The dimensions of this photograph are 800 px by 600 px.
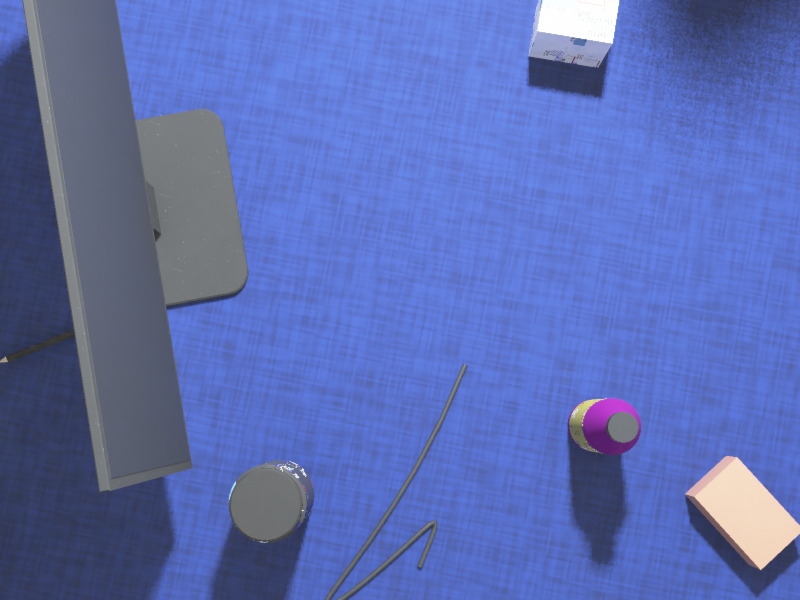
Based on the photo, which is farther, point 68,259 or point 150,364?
point 150,364

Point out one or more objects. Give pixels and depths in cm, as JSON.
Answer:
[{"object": "block", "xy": [744, 512], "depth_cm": 131.6}, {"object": "pencil", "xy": [38, 346], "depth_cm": 136.6}]

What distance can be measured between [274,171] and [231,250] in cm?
10.6

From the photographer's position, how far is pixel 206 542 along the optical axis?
1.354 metres

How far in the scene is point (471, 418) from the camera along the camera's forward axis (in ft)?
4.489

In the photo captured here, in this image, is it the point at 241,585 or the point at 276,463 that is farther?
the point at 241,585

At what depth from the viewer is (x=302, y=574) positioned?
4.433ft

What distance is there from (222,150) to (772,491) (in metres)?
0.740

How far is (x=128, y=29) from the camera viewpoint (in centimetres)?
140.9

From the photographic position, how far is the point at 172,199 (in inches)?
54.35

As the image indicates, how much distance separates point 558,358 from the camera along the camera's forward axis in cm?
137.5

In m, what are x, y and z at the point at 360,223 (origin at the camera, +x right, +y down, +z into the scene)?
(-0.046, -0.089, 1.389)

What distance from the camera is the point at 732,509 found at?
4.319ft

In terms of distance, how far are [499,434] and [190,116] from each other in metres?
0.511

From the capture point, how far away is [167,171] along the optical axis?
4.539 ft

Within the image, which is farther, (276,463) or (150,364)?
(276,463)

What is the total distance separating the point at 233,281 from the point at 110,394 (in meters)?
0.442

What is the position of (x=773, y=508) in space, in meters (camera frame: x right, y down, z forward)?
(0.410, 0.229, 1.317)
